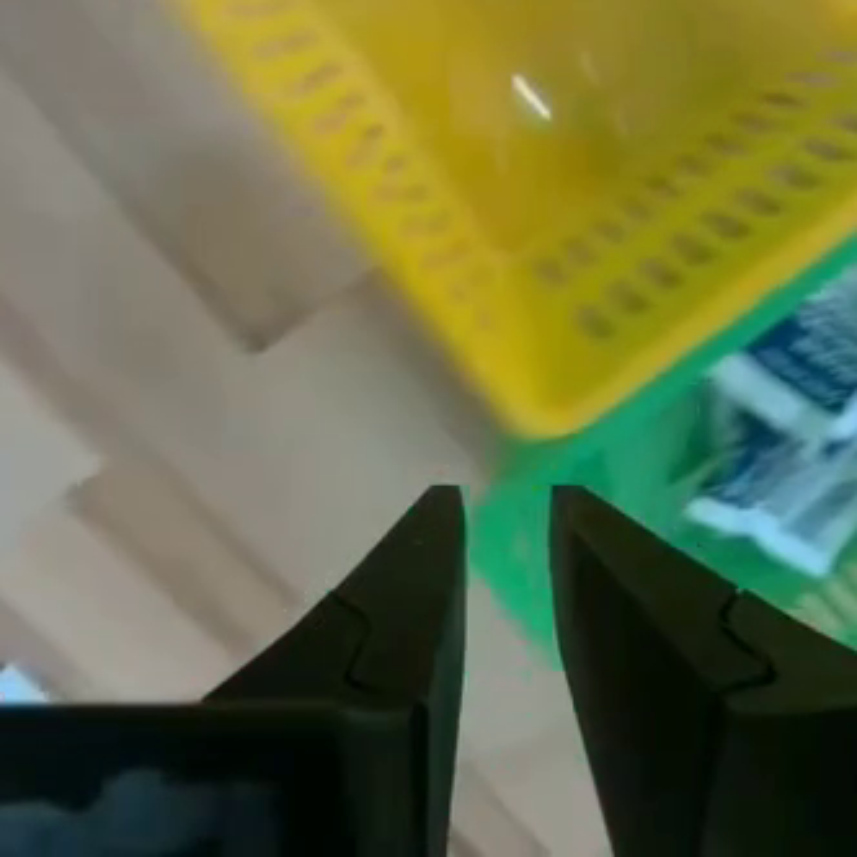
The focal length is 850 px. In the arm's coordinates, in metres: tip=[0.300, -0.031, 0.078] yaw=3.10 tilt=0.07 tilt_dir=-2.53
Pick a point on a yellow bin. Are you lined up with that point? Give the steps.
Yellow bin: at (476, 316)
Where the gripper would land: (496, 444)
Offset right in the image ≈ -0.003 m
Offset up in the image ≈ 0.020 m
Image right, in the arm's axes = (cos(yaw), sin(yaw)) = (cos(3.10), sin(3.10)) = (-0.999, 0.042)
Image up, in the arm's axes = (-sin(yaw), cos(yaw)) = (-0.042, -0.999)
Move = offset right * image right + offset up * image up = -0.003 * (-0.999, 0.042) + 0.020 * (-0.042, -0.999) = (0.002, -0.020) m
New position = tip + move = (0.300, -0.031) + (0.002, -0.020) = (0.302, -0.051) m
Length of the move = sqrt(0.002^2 + (-0.020)^2) = 0.02010 m
Lined up (within 0.02 m)? 0.02010 >= 0.02, so no
